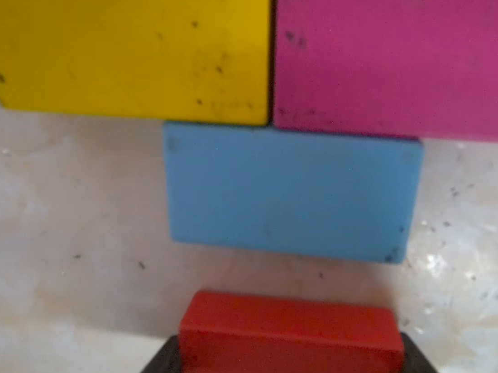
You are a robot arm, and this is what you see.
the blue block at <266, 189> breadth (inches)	1
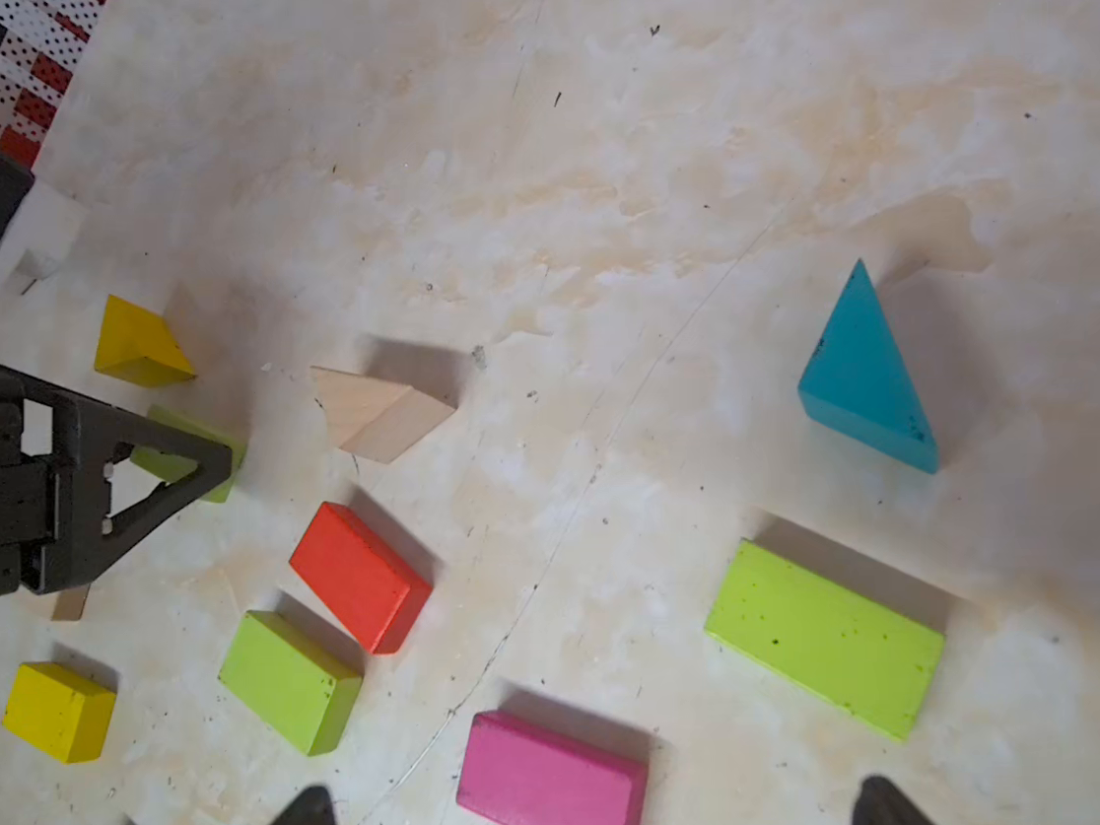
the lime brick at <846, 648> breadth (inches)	1
